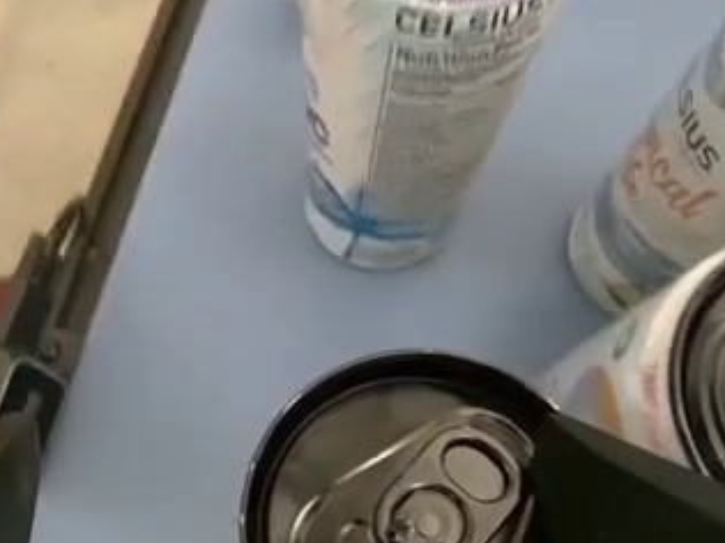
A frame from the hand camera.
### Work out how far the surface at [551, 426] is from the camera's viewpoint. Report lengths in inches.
4.4 in

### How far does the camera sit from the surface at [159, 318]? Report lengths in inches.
10.0 in

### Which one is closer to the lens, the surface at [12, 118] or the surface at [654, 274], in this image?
the surface at [654, 274]

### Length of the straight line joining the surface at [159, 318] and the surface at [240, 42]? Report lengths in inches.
4.5 in

